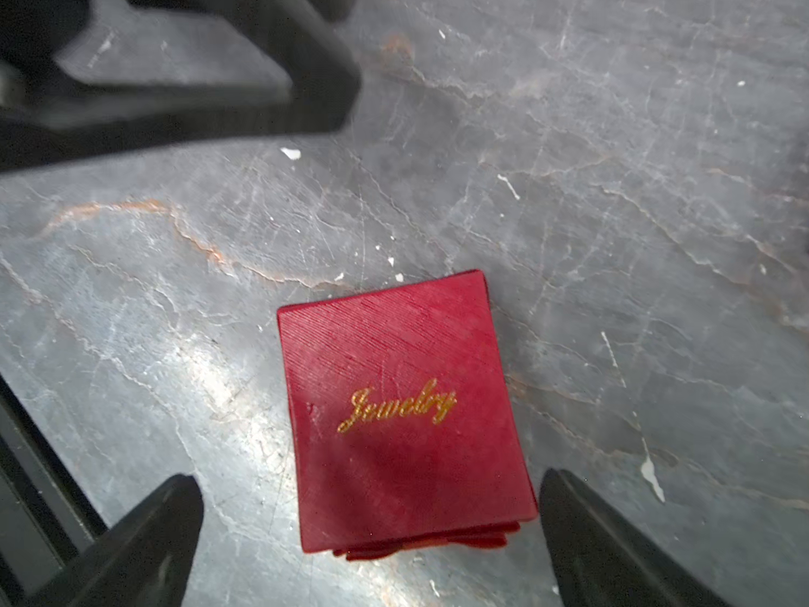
From the camera, how far is the lid? Use a full sentence.
The lid sits 14.1 centimeters from the camera.

Check whether the width of the lid is under 20 centimeters.
Yes.

Say how far the shut box at (402,409) is from the lid at (384,341). Use a full sentence.
From the shut box to the lid it is 2.4 centimeters.

Let me know the depth of the shut box. Use a full sentence.
The z-distance from the camera to the shut box is 13.5 centimeters.

